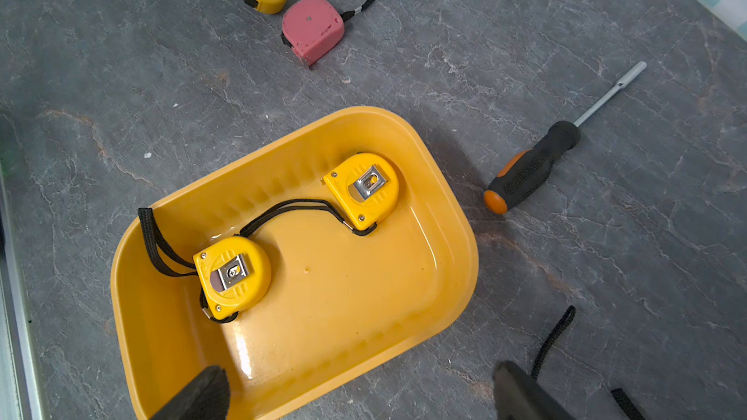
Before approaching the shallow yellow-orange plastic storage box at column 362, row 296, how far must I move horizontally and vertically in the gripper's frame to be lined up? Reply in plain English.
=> In the gripper frame, pointing the fingers straight at the shallow yellow-orange plastic storage box at column 362, row 296 calls for a shift of 0.2cm right and 8.2cm down.
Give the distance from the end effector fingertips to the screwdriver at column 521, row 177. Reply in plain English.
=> Measured at the fingertips, my distance to the screwdriver at column 521, row 177 is 21.3cm.
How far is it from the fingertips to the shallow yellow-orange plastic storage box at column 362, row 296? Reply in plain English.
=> The gap between the jaw tips and the shallow yellow-orange plastic storage box at column 362, row 296 is about 16.1cm.
